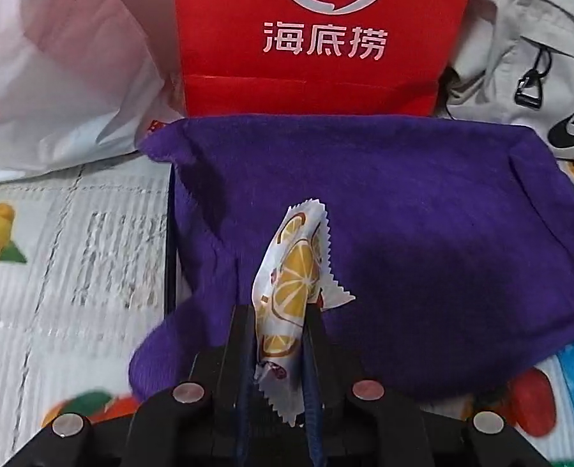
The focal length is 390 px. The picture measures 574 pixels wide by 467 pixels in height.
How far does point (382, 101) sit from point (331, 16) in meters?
0.092

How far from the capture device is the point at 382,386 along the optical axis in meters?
0.078

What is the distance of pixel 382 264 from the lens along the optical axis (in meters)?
0.261

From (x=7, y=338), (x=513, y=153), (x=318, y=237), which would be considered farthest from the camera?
(x=513, y=153)

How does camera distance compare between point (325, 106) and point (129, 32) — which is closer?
point (129, 32)

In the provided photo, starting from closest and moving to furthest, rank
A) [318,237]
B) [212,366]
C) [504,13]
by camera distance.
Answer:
[212,366] < [318,237] < [504,13]

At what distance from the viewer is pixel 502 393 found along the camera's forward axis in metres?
0.212

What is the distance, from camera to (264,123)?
288 millimetres

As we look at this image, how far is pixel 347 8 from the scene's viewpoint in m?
0.251

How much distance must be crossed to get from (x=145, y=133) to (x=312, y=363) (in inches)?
10.55

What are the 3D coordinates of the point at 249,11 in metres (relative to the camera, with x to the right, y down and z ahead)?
(-0.026, -0.160, 0.251)

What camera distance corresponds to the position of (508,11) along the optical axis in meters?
0.272

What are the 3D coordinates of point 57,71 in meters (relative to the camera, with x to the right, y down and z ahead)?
(-0.141, -0.098, 0.196)

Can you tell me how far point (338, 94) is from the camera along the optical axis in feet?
1.020

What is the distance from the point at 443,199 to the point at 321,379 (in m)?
0.261

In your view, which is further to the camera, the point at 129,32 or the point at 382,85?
the point at 382,85

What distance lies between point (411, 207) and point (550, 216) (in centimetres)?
13.9

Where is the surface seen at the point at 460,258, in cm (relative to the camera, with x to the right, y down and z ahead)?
(12.8, 1.9, 26.9)

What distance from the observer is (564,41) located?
273 millimetres

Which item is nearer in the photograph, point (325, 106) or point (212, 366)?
point (212, 366)

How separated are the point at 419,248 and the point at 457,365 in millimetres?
103

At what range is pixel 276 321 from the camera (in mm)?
107

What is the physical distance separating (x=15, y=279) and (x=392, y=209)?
280 millimetres
